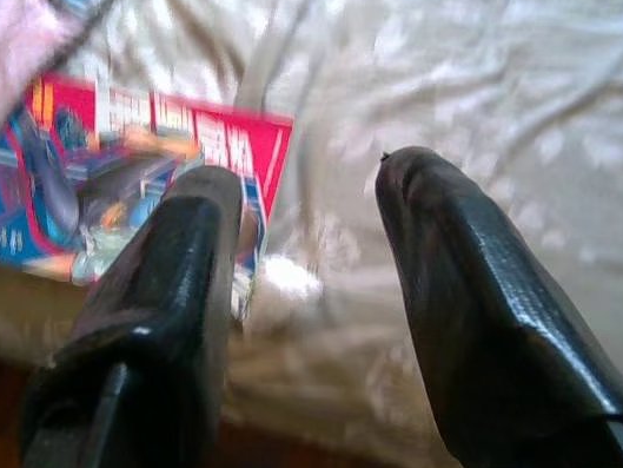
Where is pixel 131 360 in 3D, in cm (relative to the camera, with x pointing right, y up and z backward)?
(-2.3, -1.6, -6.1)

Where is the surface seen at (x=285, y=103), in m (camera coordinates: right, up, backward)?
(-0.021, 0.105, -0.375)

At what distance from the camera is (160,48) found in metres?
0.389

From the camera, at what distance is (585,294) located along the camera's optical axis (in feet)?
1.083

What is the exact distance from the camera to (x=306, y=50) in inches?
15.51

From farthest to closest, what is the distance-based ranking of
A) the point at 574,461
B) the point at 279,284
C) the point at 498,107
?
the point at 498,107
the point at 279,284
the point at 574,461

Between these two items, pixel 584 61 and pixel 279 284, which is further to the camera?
pixel 584 61

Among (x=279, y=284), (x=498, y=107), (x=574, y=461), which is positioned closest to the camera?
(x=574, y=461)

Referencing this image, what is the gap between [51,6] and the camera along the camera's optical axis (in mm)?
377

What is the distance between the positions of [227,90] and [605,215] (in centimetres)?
30.5

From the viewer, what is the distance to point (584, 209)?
0.352 meters

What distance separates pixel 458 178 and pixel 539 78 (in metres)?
0.379

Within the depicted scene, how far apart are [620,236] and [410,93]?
0.622ft

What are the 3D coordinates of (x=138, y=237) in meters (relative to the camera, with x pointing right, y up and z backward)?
(-0.024, 0.000, -0.066)

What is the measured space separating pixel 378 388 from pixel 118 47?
34.0 cm

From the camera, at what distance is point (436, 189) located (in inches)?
2.90

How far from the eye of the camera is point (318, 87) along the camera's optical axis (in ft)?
1.256

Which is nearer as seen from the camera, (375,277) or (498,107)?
(375,277)

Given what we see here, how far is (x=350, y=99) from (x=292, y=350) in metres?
0.202

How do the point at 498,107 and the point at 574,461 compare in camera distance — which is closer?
the point at 574,461

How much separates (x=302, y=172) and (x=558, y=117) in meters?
0.215

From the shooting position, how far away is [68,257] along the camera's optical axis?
12.56 inches

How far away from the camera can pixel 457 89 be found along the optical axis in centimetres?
38.8
